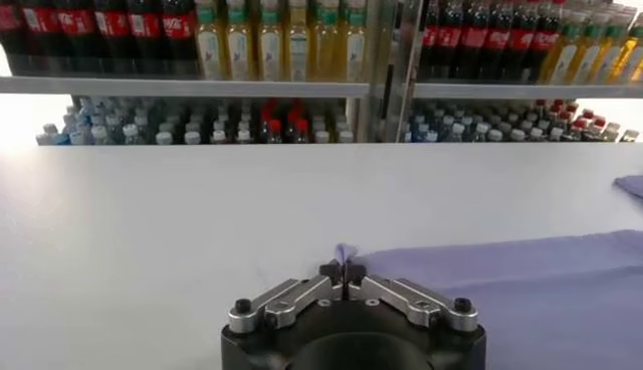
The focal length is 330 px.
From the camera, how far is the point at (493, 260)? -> approximately 24.5 cm
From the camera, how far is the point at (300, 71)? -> approximately 85.0 cm
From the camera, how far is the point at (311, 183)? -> approximately 31.6 cm
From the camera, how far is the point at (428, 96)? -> approximately 92.2 cm
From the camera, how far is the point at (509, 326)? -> approximately 20.0 cm
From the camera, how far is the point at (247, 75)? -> approximately 83.5 cm
